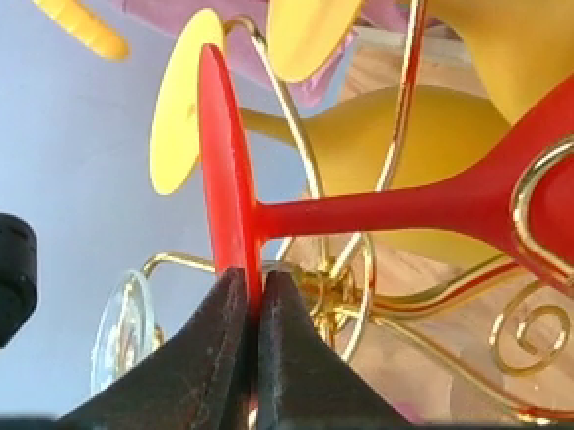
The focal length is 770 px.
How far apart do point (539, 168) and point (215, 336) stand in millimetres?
77

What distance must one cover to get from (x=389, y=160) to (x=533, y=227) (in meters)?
0.065

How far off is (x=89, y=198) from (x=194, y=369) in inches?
34.44

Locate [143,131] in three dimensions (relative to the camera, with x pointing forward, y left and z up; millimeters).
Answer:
(934, 175, 102)

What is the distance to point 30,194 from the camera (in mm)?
911

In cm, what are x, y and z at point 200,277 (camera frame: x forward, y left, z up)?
(104.0, 11.7, -8.3)

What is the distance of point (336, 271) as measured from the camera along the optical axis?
0.752ft

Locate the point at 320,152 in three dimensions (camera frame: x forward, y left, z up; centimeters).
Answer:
(32.4, -1.4, 2.6)

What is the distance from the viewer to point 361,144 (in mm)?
319

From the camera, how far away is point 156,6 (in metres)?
0.563

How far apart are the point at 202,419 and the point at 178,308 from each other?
3.212 feet

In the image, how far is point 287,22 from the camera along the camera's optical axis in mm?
243

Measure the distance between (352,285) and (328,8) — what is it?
82mm

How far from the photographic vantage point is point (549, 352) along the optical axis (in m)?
0.286

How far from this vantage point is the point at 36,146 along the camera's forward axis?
35.14 inches

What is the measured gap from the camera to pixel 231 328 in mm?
111

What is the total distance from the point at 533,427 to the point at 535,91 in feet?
0.737

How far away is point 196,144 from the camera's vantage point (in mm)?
282
